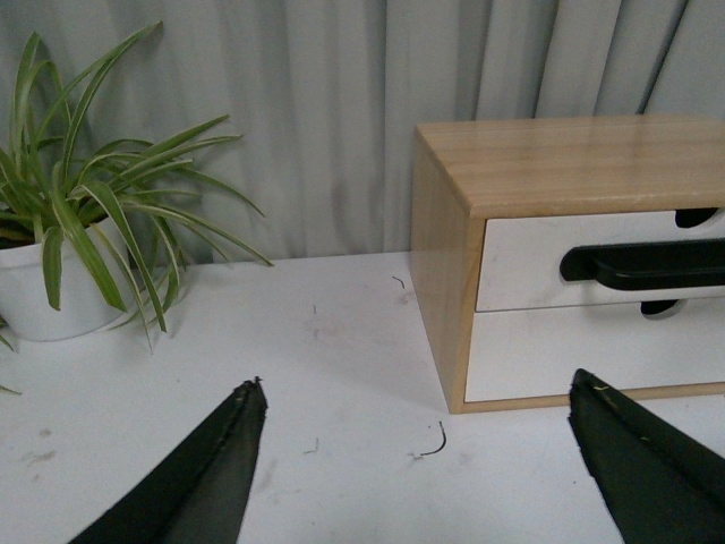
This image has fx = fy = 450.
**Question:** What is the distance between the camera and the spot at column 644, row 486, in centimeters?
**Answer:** 7.7 cm or so.

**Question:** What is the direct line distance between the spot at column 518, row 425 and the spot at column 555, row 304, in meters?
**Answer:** That's roughly 0.122 m.

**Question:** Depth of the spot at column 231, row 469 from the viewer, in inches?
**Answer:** I'd estimate 3.2 in.

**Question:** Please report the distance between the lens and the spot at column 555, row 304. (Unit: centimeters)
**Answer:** Looks like 34.9 cm.

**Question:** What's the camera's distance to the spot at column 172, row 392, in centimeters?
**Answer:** Roughly 44.7 cm from the viewpoint.

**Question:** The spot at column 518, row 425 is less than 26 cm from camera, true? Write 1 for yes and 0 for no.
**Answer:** 0

